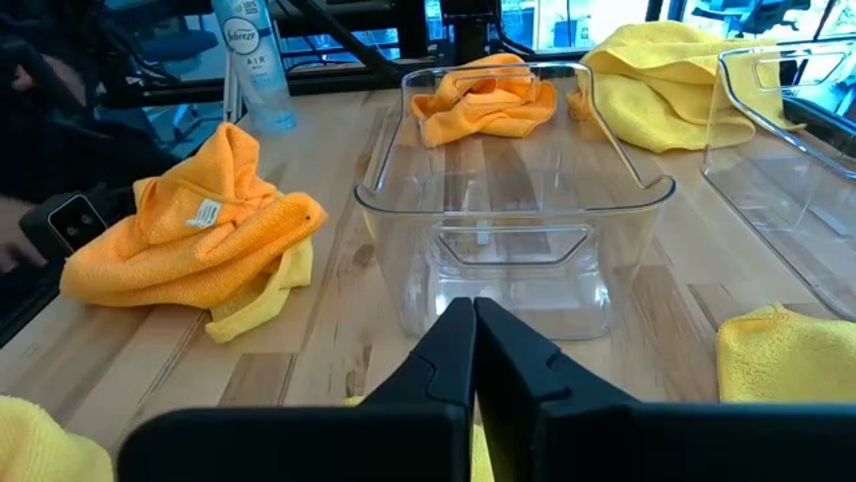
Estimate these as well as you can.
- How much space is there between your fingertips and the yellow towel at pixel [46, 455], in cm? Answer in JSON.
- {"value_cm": 20.7}
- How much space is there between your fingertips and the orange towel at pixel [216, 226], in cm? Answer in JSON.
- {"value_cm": 27.0}
